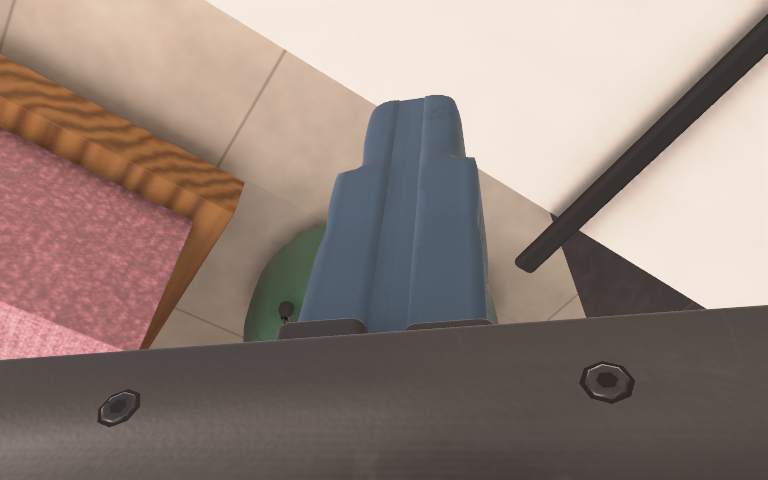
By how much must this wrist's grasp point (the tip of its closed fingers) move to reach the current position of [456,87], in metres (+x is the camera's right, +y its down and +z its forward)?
(0.022, -0.039, 0.114)

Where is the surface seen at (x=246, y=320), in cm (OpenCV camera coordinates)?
(-27.6, 16.2, 125.8)

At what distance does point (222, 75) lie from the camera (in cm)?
108.3

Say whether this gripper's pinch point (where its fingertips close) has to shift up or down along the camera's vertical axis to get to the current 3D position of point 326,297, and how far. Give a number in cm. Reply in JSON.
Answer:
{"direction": "down", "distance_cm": 3.4}

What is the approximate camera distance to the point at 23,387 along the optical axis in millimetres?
73

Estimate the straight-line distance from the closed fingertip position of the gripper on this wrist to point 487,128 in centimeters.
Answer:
13.3

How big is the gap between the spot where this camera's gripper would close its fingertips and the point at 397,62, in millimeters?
118

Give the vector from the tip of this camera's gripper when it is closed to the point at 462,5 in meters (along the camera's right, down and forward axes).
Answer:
(0.022, -0.066, 0.093)

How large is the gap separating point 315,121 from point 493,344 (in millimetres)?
1102

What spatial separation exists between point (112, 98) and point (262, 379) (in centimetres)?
117.5

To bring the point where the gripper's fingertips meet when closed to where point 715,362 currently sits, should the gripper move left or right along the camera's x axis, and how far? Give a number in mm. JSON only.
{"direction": "right", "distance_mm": 22}

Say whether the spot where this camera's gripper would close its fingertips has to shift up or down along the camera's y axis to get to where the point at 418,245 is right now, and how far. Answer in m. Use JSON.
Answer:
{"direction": "down", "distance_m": 0.026}

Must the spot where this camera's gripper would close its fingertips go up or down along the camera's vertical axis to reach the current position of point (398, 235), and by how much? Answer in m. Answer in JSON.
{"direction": "down", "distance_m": 0.024}

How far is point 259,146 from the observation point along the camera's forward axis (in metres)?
1.167

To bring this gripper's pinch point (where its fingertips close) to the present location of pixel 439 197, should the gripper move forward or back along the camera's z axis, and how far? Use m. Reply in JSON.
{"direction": "back", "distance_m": 0.041}

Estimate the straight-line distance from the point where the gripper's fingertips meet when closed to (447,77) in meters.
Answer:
0.121

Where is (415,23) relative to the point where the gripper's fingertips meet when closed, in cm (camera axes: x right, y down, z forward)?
(0.4, -6.1, 9.8)

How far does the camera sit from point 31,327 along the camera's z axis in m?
0.782

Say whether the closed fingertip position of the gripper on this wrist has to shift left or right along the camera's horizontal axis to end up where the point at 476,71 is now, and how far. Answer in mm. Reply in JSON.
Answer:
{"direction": "right", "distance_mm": 30}

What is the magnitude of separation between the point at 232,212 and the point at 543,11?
858 mm
